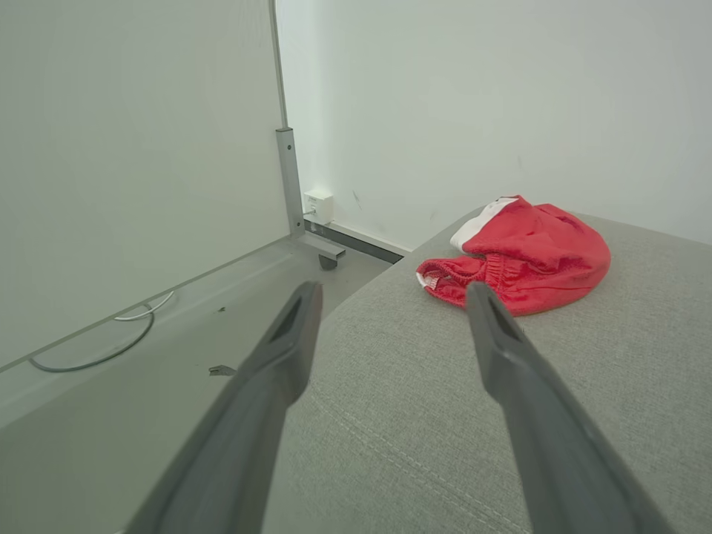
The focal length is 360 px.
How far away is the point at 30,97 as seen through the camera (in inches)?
22.54

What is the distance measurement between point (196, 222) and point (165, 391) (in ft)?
1.214

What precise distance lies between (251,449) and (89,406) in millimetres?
793

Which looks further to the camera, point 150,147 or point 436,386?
point 150,147

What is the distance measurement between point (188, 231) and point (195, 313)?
0.212 m

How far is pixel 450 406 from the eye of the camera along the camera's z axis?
0.260 metres

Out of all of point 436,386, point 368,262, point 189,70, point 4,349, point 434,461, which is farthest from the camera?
point 368,262

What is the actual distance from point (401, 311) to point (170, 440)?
0.496 metres

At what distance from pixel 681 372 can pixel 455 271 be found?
19.9 cm

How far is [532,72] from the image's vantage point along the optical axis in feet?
2.175

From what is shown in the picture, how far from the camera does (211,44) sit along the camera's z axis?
2.535 ft

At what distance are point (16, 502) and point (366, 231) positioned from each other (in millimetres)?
907

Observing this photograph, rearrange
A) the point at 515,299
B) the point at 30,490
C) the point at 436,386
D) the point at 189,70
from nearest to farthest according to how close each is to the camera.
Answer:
1. the point at 436,386
2. the point at 515,299
3. the point at 30,490
4. the point at 189,70

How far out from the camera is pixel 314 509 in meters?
0.232

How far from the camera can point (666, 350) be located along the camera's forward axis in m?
0.261

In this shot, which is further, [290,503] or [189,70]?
[189,70]

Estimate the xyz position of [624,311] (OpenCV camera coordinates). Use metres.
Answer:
(0.244, 0.040, 0.304)

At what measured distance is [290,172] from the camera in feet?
3.288

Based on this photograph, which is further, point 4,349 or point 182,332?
point 182,332

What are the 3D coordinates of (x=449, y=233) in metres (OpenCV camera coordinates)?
(0.125, -0.045, 0.471)

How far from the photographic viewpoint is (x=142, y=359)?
2.531ft

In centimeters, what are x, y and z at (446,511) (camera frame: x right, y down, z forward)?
(5.6, 15.3, 21.1)

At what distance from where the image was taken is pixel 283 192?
3.365 ft
